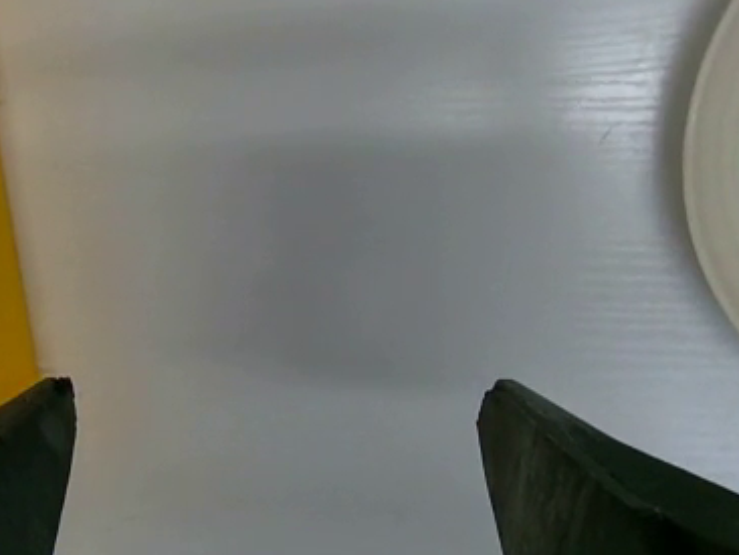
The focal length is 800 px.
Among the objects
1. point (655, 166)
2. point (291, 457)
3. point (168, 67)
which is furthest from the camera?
point (291, 457)

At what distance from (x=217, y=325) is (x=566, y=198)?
149 mm

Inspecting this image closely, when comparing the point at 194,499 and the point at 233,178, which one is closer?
the point at 233,178

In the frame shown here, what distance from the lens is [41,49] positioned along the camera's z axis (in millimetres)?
319

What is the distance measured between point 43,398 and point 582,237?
0.721ft

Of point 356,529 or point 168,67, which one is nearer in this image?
point 168,67

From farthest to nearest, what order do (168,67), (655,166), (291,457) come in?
(291,457), (168,67), (655,166)

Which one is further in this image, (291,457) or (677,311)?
(291,457)

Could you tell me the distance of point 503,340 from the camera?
1.027 ft

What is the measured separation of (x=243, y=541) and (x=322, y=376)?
9.1cm

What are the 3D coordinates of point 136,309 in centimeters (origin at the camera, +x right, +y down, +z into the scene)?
(-10.2, 1.4, 33.8)

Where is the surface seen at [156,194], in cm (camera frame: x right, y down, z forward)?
(-8.9, -3.4, 32.5)

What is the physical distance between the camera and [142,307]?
0.337m

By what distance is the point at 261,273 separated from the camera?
32.4cm

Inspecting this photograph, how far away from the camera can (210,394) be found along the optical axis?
13.42 inches

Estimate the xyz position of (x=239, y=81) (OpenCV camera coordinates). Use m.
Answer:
(-0.051, -0.077, 0.308)

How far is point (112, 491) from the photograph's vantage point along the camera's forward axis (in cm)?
36.2

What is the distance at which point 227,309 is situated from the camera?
0.330 meters

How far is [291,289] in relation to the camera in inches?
12.72

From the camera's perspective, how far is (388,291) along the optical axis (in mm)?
316

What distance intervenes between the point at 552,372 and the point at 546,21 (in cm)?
13.0

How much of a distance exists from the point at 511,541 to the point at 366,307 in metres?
0.190

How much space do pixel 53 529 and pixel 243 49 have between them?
0.720ft
